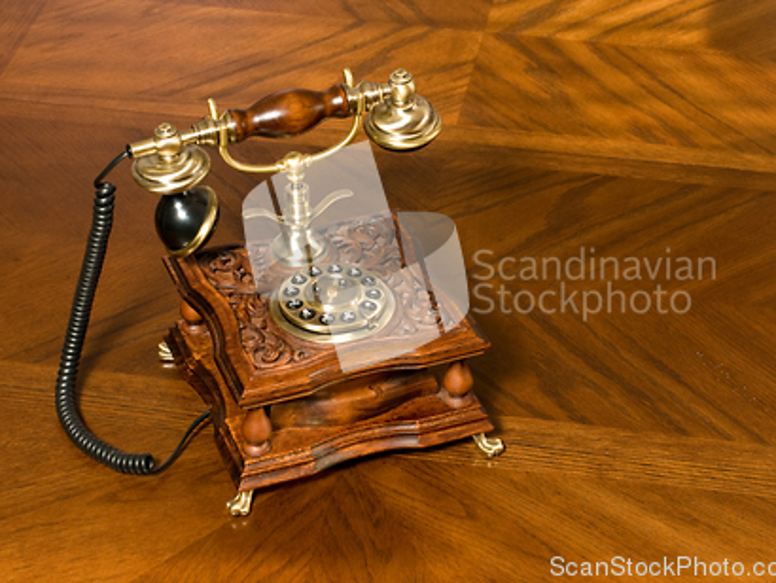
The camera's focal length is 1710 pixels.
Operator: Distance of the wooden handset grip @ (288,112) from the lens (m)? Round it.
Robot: 1.2 metres.
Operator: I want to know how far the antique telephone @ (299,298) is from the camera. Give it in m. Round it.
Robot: 1.3 metres.
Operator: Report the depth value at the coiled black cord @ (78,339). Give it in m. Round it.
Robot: 1.4 metres.
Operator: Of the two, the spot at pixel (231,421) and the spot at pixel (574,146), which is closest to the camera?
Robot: The spot at pixel (231,421).
